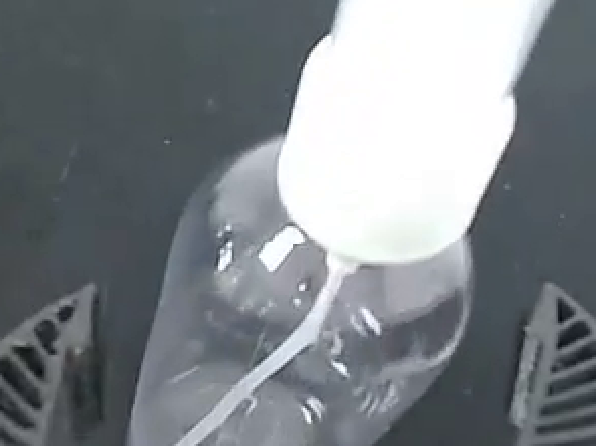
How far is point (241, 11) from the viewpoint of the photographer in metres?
0.285

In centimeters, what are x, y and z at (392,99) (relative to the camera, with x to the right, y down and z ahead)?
(1.1, -1.4, 10.4)

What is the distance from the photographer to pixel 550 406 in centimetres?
11.4

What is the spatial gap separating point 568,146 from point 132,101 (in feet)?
0.440

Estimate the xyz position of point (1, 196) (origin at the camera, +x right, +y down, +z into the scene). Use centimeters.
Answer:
(-7.8, -0.7, 23.5)

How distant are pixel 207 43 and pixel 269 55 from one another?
1.9cm

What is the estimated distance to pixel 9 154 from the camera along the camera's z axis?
24.2 cm

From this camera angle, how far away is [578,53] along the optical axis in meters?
0.312

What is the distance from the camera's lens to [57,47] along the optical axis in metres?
0.263

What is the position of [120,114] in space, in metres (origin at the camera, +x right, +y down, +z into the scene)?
(-0.050, -0.031, 0.256)

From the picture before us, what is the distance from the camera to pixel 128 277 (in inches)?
9.15

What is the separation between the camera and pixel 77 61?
26.2 cm

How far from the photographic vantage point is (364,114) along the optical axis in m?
0.108

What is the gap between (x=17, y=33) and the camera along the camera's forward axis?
26.2 centimetres

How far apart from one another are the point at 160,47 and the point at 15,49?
4.3 cm

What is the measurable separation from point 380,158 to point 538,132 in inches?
7.54

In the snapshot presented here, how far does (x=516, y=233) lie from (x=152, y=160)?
10.6cm
